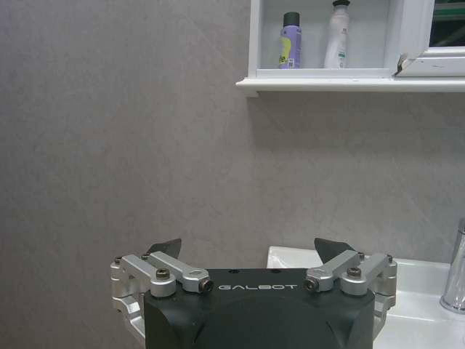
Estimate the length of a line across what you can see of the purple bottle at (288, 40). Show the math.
Real size ≈ 4.2 cm
Endpoints: (281, 40), (301, 41)
Size in the image = √((301 - 281)² + (41 - 40)²) = 20 px
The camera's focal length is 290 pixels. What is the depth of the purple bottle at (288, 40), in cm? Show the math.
Depth = focal length × real size / size in the image = 290 × 4.2 / 20 = 60.9 cm
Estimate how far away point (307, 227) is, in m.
0.69
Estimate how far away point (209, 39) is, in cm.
67.7
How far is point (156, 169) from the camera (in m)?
0.75
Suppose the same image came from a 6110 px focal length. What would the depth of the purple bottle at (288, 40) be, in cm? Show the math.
Depth = focal length × real size / size in the image = 6110 × 4.2 / 20 = 1283.1 cm
